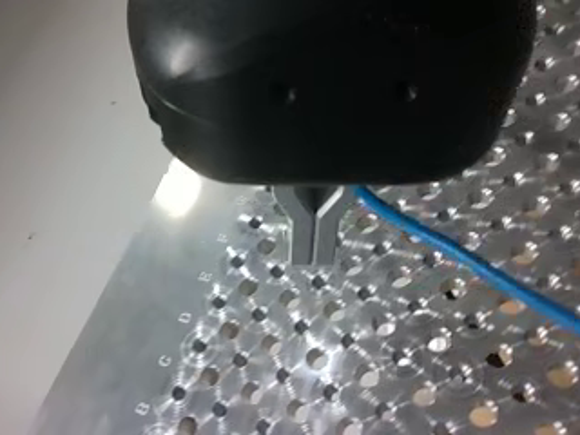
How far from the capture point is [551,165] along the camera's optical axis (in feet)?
0.72

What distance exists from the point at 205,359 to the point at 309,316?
4.6cm

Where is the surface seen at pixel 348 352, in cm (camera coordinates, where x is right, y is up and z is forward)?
(2.2, -5.1, 20.7)

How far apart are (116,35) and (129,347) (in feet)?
4.83

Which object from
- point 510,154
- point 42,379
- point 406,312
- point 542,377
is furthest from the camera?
point 42,379

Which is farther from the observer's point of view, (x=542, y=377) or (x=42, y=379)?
(x=42, y=379)

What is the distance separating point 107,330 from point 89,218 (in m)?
1.05

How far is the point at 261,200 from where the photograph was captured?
0.26m

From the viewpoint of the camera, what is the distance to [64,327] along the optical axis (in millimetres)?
1099

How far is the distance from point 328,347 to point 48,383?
1001 millimetres

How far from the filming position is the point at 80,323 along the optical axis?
109.3 cm

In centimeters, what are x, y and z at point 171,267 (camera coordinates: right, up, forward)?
(-5.5, -2.3, 25.2)

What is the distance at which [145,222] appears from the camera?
271 mm

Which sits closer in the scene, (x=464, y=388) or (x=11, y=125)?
(x=464, y=388)

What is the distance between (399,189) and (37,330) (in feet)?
3.54

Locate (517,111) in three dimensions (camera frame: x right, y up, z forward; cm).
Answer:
(9.5, 4.4, 23.7)

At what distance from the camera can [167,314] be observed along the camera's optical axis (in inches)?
9.43

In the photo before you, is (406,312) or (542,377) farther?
(406,312)

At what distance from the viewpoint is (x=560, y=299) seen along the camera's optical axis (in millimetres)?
194

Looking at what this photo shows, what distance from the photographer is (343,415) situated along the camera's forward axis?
0.20 m

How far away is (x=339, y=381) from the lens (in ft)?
0.66

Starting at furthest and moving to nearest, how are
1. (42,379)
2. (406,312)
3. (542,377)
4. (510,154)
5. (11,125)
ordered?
(11,125), (42,379), (510,154), (406,312), (542,377)

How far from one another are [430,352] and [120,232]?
3.492ft
